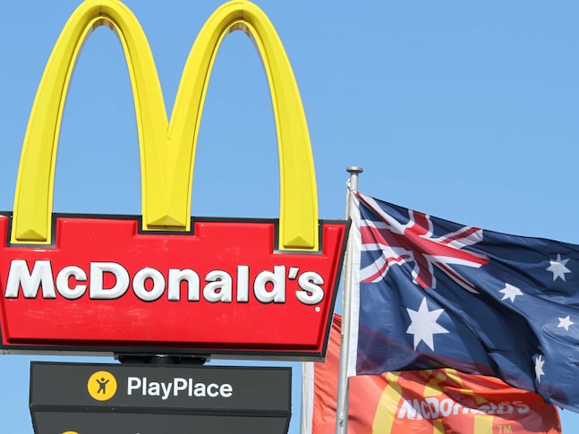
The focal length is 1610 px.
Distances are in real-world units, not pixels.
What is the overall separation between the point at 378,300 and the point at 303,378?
6.03 ft

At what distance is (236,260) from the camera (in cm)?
1438

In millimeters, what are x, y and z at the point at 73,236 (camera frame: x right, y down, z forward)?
(-1920, 175, 14336)

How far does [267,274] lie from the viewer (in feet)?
47.2

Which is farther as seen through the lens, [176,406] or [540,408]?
[540,408]

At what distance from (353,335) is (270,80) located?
5207mm

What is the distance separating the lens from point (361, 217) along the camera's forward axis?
19750 mm

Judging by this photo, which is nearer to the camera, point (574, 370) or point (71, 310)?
point (71, 310)

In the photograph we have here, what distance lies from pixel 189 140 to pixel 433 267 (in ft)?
19.2

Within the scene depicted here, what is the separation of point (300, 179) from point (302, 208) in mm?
261

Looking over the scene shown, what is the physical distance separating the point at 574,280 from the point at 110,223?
747 cm

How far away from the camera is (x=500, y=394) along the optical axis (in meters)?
21.4

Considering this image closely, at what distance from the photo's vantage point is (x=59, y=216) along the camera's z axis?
47.4 feet

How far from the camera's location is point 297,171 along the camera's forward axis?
14.5 meters

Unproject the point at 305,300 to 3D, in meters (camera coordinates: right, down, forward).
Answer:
(0.14, 0.74, 14.35)

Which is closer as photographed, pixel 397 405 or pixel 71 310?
pixel 71 310

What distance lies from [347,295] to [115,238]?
529cm

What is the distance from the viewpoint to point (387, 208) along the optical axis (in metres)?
19.6

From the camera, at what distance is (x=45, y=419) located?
13.7 metres

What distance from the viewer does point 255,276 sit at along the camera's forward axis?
1438 centimetres

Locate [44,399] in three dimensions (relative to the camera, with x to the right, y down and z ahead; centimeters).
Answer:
(-209, 156, 1373)
